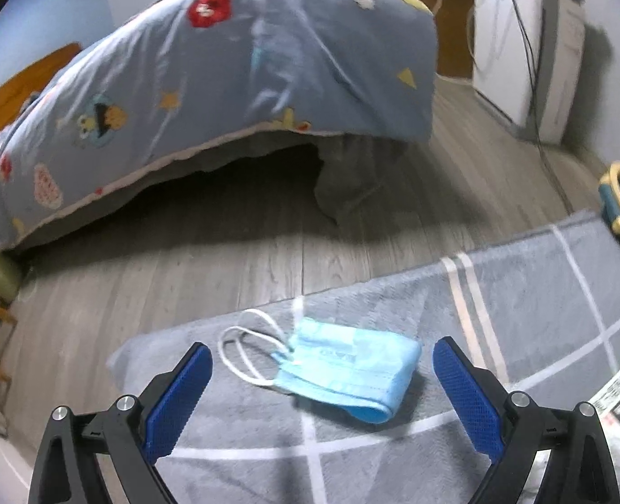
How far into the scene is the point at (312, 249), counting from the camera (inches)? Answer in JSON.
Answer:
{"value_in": 20.6}
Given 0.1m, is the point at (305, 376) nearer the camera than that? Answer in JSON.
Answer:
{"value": false}
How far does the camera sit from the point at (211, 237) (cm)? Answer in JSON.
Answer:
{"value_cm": 59.7}
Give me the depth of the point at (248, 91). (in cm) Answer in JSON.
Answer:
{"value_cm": 38.1}
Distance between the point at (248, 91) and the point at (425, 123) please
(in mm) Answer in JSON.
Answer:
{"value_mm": 299}
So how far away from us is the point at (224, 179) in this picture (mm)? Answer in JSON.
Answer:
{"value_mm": 729}
